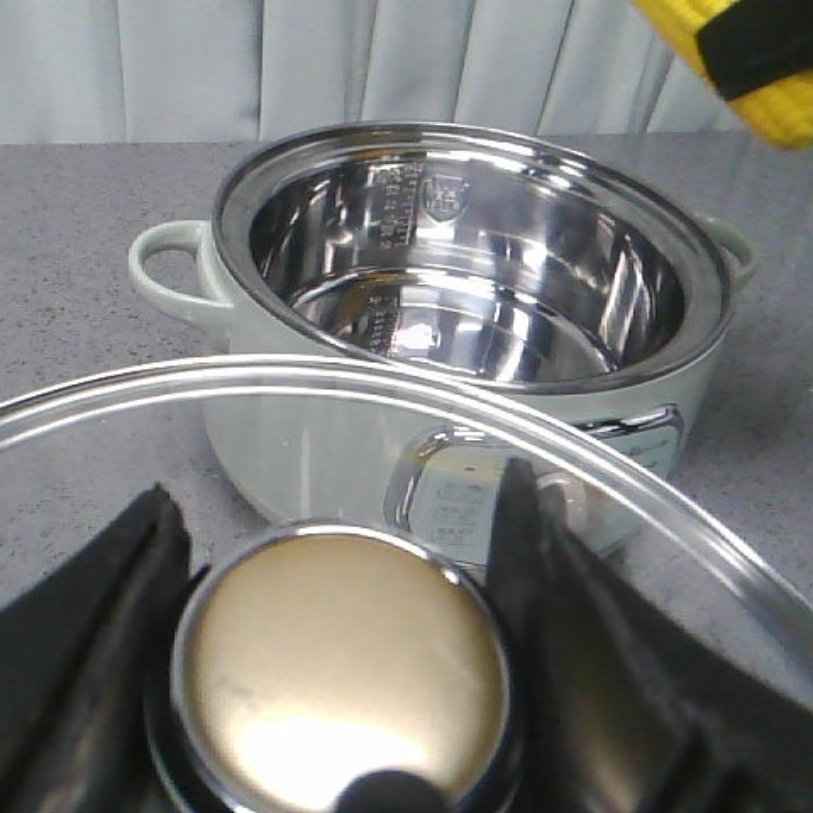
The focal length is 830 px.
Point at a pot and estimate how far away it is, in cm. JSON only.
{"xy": [495, 261], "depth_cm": 48.6}
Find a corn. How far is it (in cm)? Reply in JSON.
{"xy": [812, 105], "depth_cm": 31.4}
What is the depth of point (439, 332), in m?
0.486
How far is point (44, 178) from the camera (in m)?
0.658
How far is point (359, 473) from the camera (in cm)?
30.6
